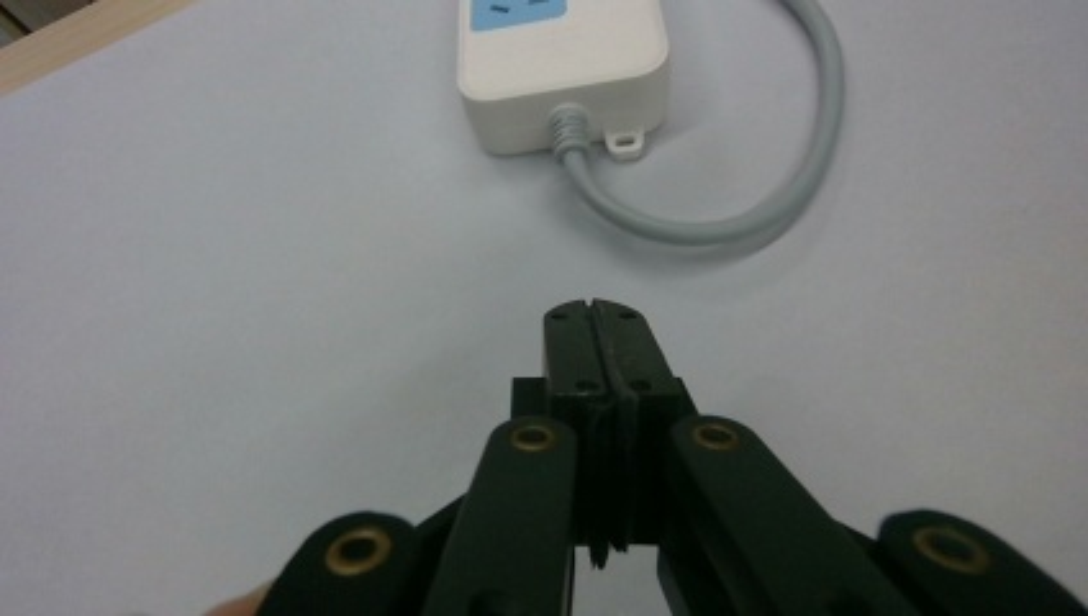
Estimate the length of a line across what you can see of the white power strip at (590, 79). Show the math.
Actual size ≈ 6.8 cm
Edges: (460, 79), (665, 79)
Size in the image = 665 − 460 = 205 px
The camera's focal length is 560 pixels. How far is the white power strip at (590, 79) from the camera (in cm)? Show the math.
Distance from the camera = focal length × actual size ÷ size in the image = 560 × 6.8 ÷ 205 = 18.6 cm
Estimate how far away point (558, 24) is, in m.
0.190
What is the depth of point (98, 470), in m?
0.179
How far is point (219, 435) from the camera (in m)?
0.178
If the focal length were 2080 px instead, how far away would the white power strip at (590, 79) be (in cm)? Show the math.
Distance from the camera = focal length × actual size ÷ size in the image = 2080 × 6.8 ÷ 205 = 69.0 cm
